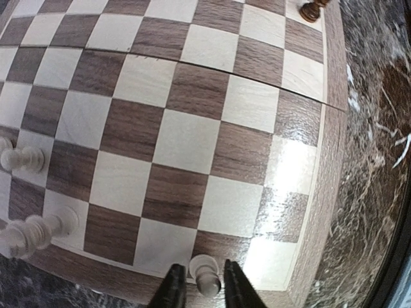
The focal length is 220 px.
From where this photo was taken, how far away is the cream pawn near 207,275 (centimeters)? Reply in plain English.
The cream pawn near 207,275 sits about 9.5 cm away.
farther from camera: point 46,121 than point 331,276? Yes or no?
No.
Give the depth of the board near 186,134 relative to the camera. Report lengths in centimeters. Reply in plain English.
The board near 186,134 sits about 11.5 cm away.
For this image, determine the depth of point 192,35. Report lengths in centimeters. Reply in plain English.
11.9 cm from the camera.
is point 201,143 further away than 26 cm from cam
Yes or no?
No.
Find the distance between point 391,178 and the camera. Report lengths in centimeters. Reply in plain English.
Roughly 15.3 cm from the viewpoint.
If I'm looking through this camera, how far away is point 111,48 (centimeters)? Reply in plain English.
Estimated at 11.5 cm.
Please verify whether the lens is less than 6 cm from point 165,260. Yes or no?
No.
